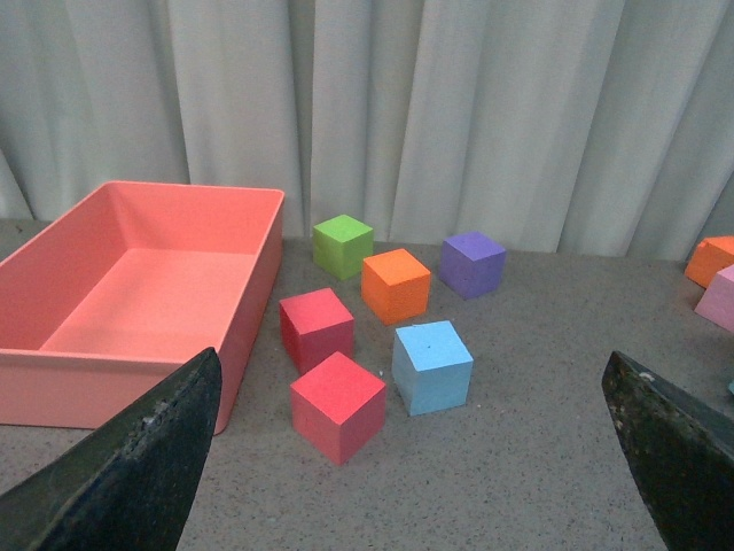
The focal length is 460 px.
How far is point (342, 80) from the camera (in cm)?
58.3
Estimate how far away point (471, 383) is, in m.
0.480
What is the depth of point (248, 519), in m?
0.347
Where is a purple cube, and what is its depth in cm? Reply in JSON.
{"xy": [473, 261], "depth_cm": 57.2}
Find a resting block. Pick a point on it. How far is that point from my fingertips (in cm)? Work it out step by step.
Where the fingertips would meet: at (412, 365), depth ≈ 10.2 cm
Resting block: at (342, 240), depth ≈ 59.9 cm
Forward = object depth - fingertip depth = 59.9 - 10.2 = 49.7 cm
Right of the fingertips ≈ -4.2 cm
Down from the fingertips ≈ -7.3 cm
Total distance = sqrt(forward^2 + right^2 + down^2) = sqrt(49.7^2 + (-4.2)^2 + (-7.3)^2) = 50.4 cm
